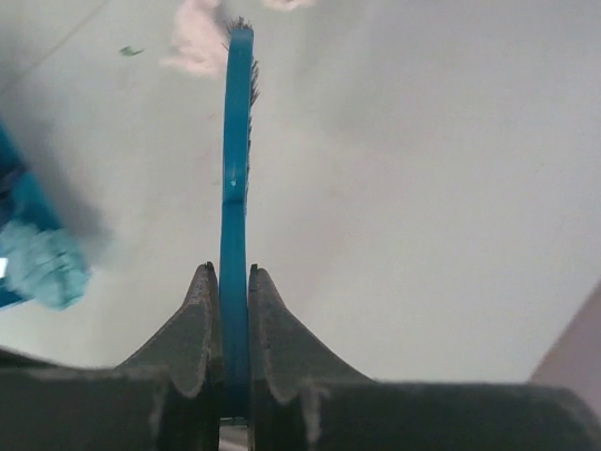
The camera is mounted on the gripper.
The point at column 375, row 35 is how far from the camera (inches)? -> 11.5
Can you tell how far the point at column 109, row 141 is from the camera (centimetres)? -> 30.0
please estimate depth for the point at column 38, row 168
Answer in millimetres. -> 302
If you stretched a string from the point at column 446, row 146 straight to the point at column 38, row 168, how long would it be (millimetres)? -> 270
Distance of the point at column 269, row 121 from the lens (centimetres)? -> 30.6
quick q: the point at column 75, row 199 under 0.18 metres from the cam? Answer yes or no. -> No.
